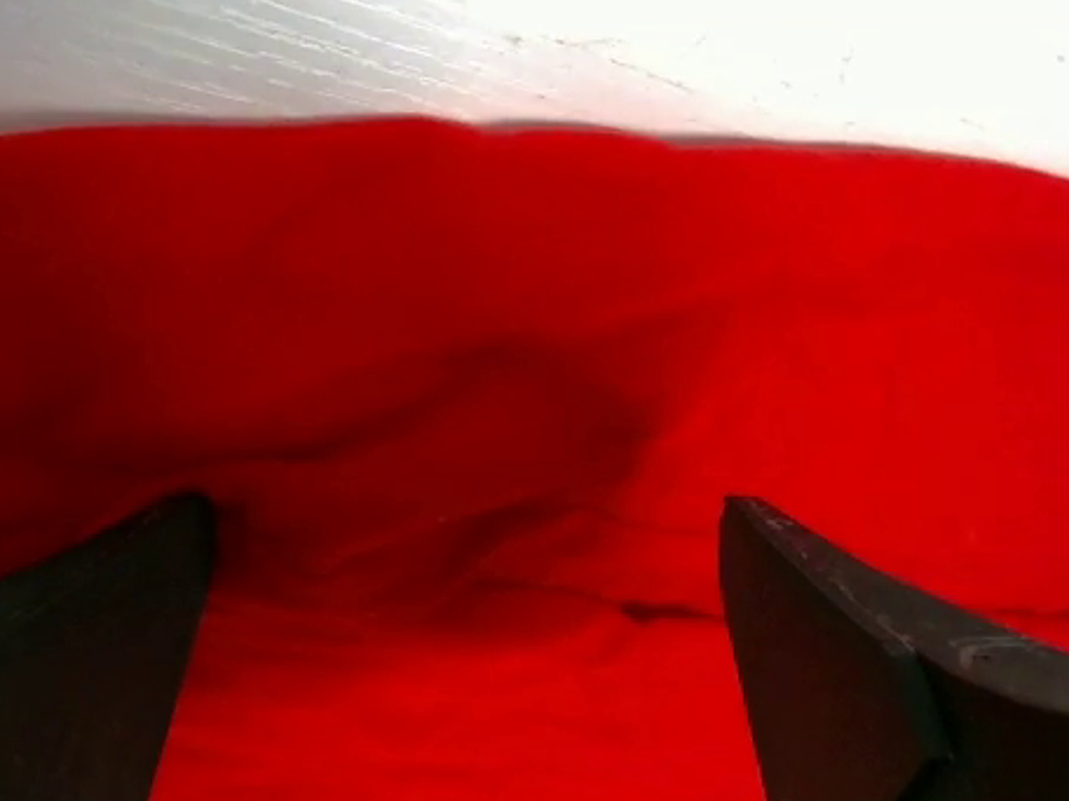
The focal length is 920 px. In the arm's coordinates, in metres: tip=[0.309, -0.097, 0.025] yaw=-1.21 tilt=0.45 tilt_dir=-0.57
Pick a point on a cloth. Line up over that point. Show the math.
Cloth: pixel (509, 429)
Going straight down, the gripper lands at: (440, 481)
Offset right in the image ≈ 0.013 m
Offset up in the image ≈ 0.007 m
Image right, in the arm's axes = (cos(yaw), sin(yaw)) = (cos(-1.21), sin(-1.21)) = (0.353, -0.936)
Image up, in the arm's axes = (-sin(yaw), cos(yaw)) = (0.936, 0.353)
Move = offset right * image right + offset up * image up = 0.013 * (0.353, -0.936) + 0.007 * (0.936, 0.353) = (0.011, -0.010) m
Target = tip + move = (0.309, -0.097) + (0.011, -0.010) = (0.320, -0.107) m
Length of the move = sqrt(0.011^2 + (-0.010)^2) = 0.015 m
Lined up before moving (within 0.02 m)? 0.015 < 0.02, so yes
